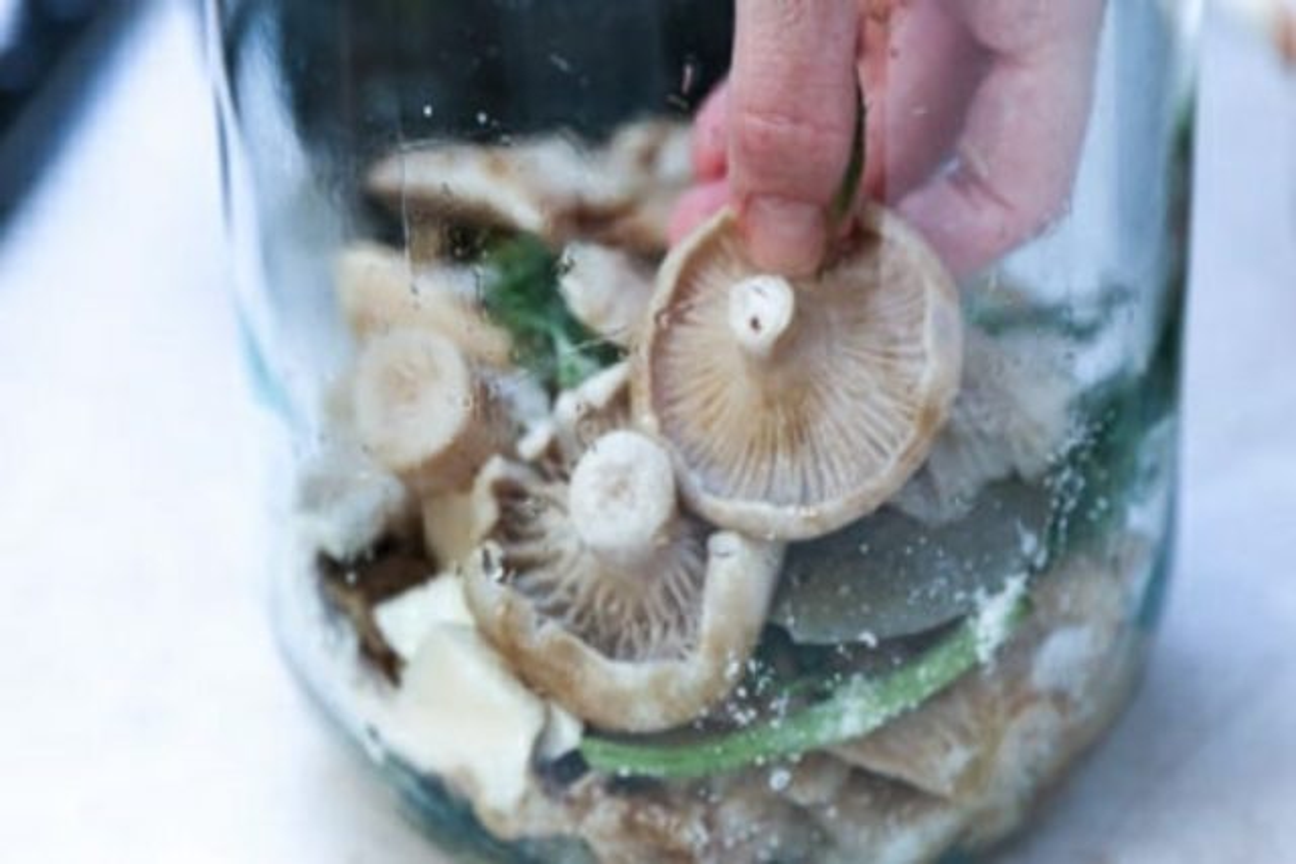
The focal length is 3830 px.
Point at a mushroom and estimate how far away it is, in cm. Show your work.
Pixel: (798, 377)
Endpoints: (661, 438), (956, 300)
Apparent span = sqrt((956 - 661)^2 + (438 - 300)^2) = 326 px
True span: about 4.0 cm
Depth = focal length * true span / apparent span = 3830 * 4.0 / 326 = 47.0 cm
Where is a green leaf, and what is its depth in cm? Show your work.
Pixel: (825, 715)
Endpoints: (594, 767), (1023, 618)
Apparent span = sqrt((1023 - 594)^2 + (767 - 618)^2) = 454 px
True span: about 5.7 cm
Depth = focal length * true span / apparent span = 3830 * 5.7 / 454 = 48.1 cm
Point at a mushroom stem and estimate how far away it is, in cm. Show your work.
Pixel: (622, 498)
Endpoints: (622, 429), (622, 567)
Apparent span = 567 - 429 = 138 px
True span: about 1.7 cm
Depth = focal length * true span / apparent span = 3830 * 1.7 / 138 = 47.2 cm
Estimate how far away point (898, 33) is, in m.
0.462
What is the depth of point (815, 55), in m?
0.444
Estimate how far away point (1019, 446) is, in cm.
48.6
